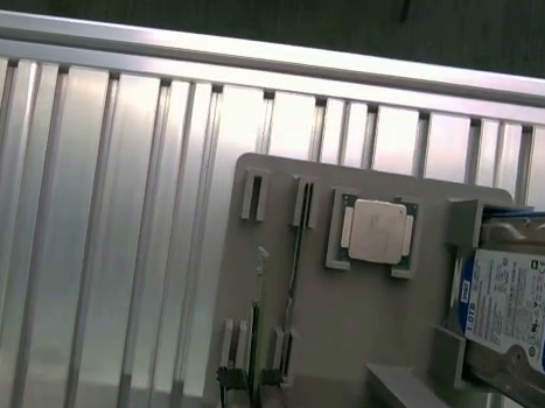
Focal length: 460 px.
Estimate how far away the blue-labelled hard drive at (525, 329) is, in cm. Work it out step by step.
True span ≈ 10.7 cm
Opposite edges: (525, 211), (525, 406)
Span in the image = 406 − 211 = 195 px
Distance from the camera = focal length × true span / span in the image = 460 × 10.7 / 195 = 25.2 cm
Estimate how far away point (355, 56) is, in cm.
35.0
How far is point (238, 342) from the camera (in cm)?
31.9
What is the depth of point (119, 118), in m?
0.349
